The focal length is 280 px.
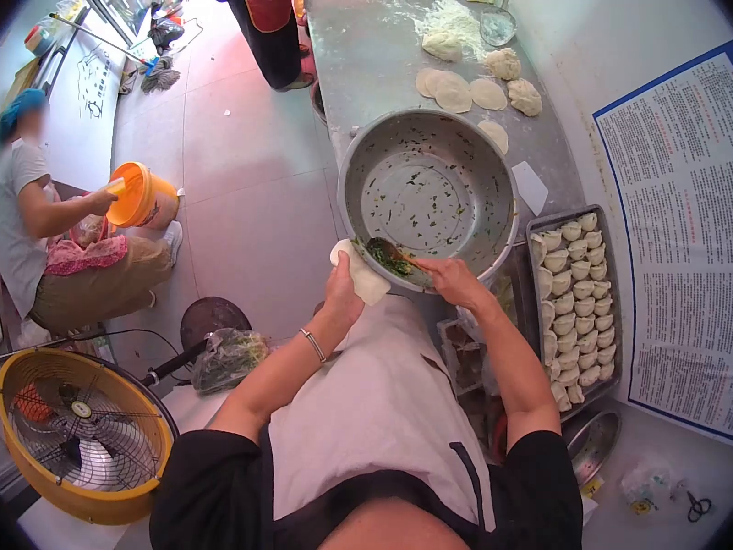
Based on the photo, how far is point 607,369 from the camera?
0.650 metres

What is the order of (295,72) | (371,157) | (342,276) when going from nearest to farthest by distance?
(342,276) → (371,157) → (295,72)

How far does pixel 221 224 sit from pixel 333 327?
3.873ft

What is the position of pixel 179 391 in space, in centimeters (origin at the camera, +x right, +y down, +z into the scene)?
(-95.8, 60.4, 113.4)

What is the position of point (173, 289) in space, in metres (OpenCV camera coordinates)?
(-1.017, 0.079, 1.241)

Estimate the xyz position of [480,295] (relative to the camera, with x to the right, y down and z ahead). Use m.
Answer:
(0.182, 0.033, 0.428)

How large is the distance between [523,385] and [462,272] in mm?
212

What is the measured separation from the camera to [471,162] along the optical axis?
2.048ft

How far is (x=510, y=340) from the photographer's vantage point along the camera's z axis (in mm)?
379

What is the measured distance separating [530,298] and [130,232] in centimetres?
191.4

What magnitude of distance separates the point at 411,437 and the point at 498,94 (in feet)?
2.978

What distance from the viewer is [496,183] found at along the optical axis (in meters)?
0.594

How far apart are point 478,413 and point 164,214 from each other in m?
1.881

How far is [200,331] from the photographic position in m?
1.221

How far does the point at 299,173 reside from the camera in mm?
1429

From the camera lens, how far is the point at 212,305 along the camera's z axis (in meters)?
1.280

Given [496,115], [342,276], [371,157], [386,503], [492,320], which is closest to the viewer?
[386,503]

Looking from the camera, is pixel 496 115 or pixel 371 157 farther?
pixel 496 115

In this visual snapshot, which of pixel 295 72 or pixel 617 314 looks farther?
pixel 295 72

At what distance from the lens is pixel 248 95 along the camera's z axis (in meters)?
1.240

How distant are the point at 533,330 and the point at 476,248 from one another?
11.65 inches

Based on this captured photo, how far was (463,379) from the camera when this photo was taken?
1181 mm

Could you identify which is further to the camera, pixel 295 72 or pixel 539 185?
pixel 295 72
